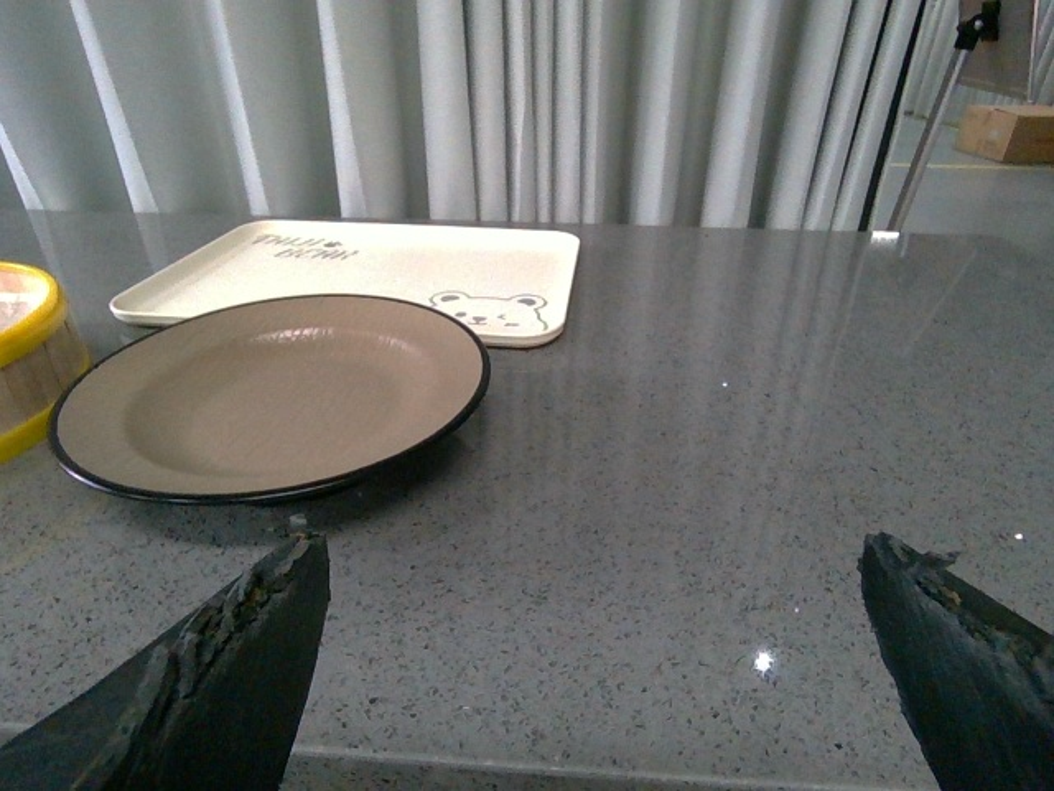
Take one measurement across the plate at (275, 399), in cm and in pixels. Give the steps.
Physical span ≈ 21.5 cm
Opposite edges: (52, 444), (487, 357)
Apparent span = sqrt((487 - 52)^2 + (444 - 357)^2) = 444 px
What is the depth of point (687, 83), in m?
0.708
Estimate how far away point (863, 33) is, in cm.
65.9
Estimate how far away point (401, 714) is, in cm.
23.6
